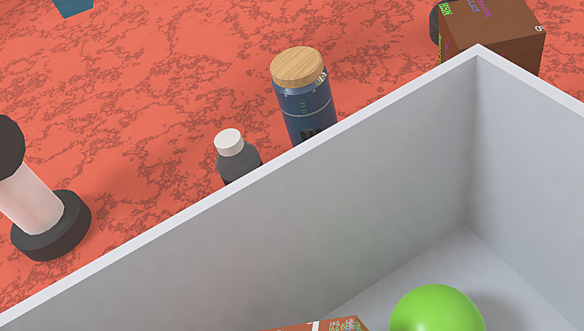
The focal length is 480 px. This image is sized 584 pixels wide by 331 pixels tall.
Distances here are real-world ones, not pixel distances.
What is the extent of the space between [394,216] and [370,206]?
1.57 inches

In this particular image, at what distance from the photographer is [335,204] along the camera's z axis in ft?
1.204

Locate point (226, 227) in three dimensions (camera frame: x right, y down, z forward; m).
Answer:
(-0.044, 0.042, 0.323)

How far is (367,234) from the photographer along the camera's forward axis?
41.5 centimetres

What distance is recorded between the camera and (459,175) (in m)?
0.432

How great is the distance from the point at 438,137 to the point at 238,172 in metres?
0.227

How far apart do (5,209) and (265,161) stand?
0.311 m

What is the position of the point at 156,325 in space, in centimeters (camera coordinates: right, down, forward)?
(-9.9, 11.6, 35.0)

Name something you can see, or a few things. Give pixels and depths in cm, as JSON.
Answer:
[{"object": "jar", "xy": [303, 92], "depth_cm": 50.2}]

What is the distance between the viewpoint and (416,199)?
1.379ft

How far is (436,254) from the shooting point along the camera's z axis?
1.589ft

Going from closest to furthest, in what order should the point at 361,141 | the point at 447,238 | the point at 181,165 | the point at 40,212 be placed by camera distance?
the point at 361,141 → the point at 447,238 → the point at 40,212 → the point at 181,165

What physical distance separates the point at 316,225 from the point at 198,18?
2.208 ft

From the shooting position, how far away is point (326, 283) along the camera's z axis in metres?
0.431

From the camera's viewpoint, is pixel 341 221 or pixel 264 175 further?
pixel 341 221

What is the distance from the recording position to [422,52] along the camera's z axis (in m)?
0.705

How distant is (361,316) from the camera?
1.508 feet
